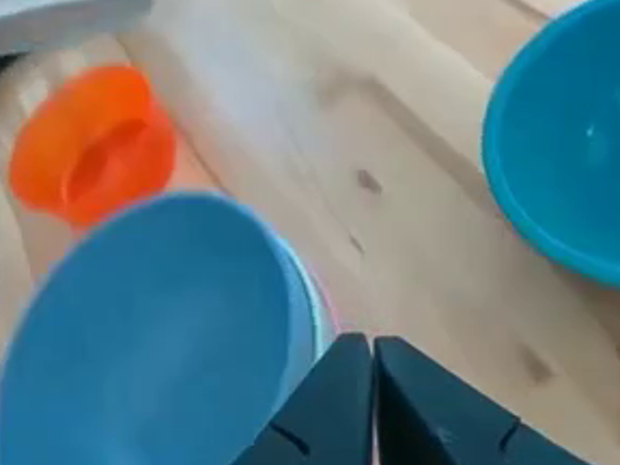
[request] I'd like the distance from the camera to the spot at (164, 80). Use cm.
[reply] 53.5 cm from the camera.
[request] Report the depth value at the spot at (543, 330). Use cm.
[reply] The camera is 32.1 cm from the spot at (543, 330).
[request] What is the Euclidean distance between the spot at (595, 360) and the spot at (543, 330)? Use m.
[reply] Roughly 0.027 m in a straight line.
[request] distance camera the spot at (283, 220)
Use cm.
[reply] That's 41.9 cm.
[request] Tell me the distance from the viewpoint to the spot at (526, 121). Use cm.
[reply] I'd estimate 31.7 cm.
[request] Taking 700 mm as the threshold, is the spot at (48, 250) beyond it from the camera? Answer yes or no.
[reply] No.
